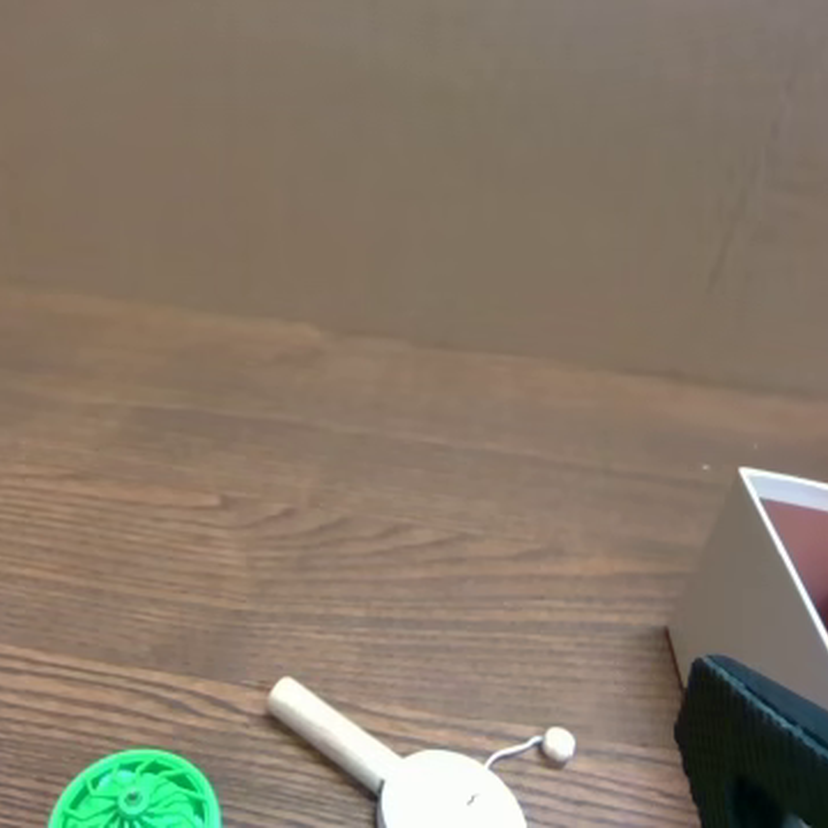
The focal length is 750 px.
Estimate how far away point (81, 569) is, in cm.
34.8
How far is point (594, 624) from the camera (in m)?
0.352
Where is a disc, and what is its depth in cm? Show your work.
Location: (445, 792)
Edges: (382, 788), (507, 788)
Apparent span = 507 - 382 = 125 px
Real span ≈ 4.5 cm
Depth = focal length * real span / apparent span = 750 * 4.5 / 125 = 27.0 cm
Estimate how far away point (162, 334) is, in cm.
57.7
